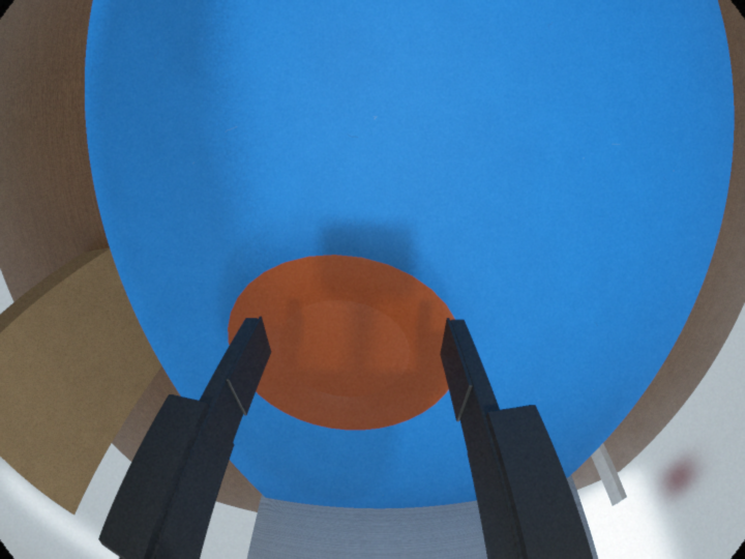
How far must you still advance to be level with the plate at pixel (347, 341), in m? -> ~0.096 m
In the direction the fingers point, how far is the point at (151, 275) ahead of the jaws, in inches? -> ~4.1 in
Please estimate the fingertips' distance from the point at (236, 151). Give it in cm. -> ~16.1 cm
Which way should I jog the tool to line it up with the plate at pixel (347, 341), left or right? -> left
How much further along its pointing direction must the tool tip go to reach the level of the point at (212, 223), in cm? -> ~10.2 cm
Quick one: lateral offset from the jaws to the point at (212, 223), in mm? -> 124 mm left
